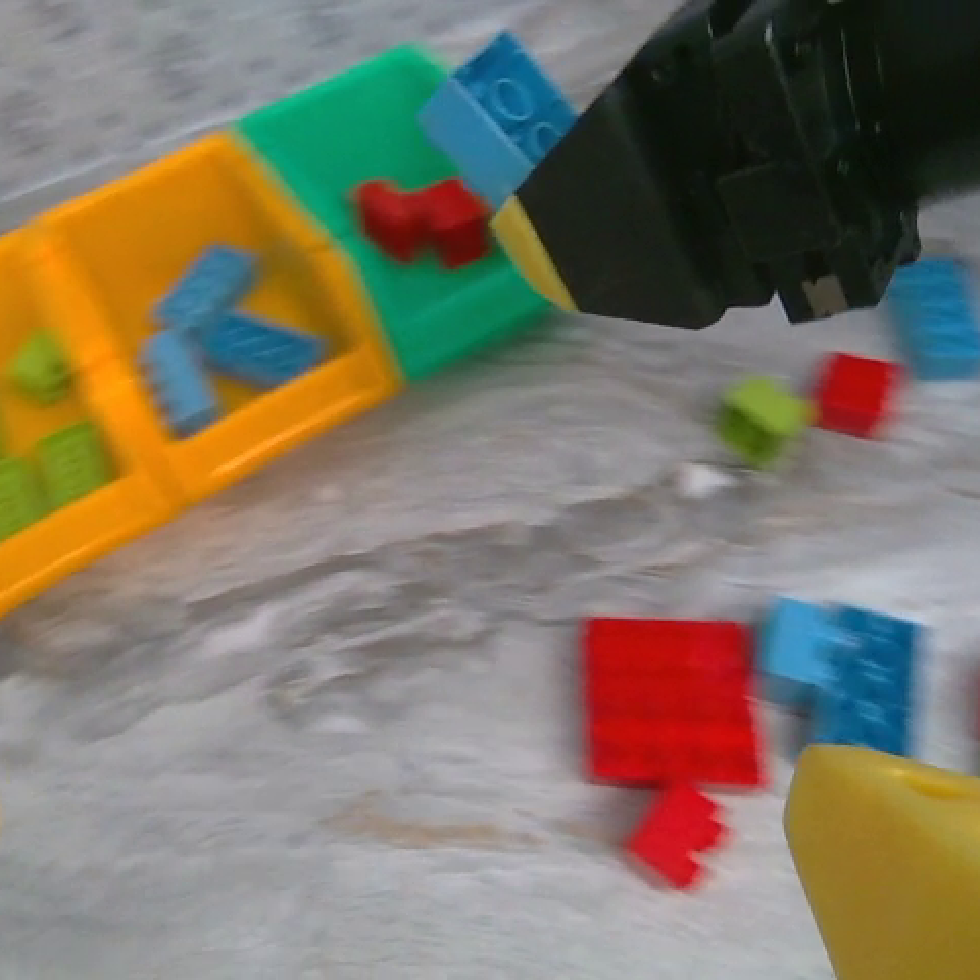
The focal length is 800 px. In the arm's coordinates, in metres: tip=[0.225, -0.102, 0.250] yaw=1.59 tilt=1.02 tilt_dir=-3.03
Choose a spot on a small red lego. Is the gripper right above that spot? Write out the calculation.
Small red lego: pixel (680, 827)
Where the gripper would land: (483, 935)
Offset right in the image ≈ 0.072 m
Offset up in the image ≈ 0.030 m
Image right, in the arm's axes = (cos(yaw), sin(yaw)) = (cos(1.59), sin(1.59)) = (-0.019, 1.000)
Image up, in the arm's axes = (-sin(yaw), cos(yaw)) = (-1.000, -0.019)
Move = offset right × image right + offset up × image up = 0.072 × (-0.019, 1.000) + 0.030 × (-1.000, -0.019) = (-0.031, 0.071) m
New position = tip + move = (0.225, -0.102) + (-0.031, 0.071) = (0.194, -0.031) m
Length of the move = √((-0.031)² + 0.071²) = 0.077 m
Lined up (within 0.02 m)? 0.077 ≥ 0.02, so no
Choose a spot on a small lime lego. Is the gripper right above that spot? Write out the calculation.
Small lime lego: pixel (762, 419)
Where the gripper would land: (483, 935)
Offset right in the image ≈ 0.137 m
Offset up in the image ≈ 0.195 m
Image right, in the arm's axes = (cos(yaw), sin(yaw)) = (cos(1.59), sin(1.59)) = (-0.019, 1.000)
Image up, in the arm's axes = (-sin(yaw), cos(yaw)) = (-1.000, -0.019)
Move = offset right × image right + offset up × image up = 0.137 × (-0.019, 1.000) + 0.195 × (-1.000, -0.019) = (-0.198, 0.133) m
New position = tip + move = (0.225, -0.102) + (-0.198, 0.133) = (0.027, 0.031) m
Length of the move = √((-0.198)² + 0.133²) = 0.239 m
Lined up (within 0.02 m)? 0.239 ≥ 0.02, so no
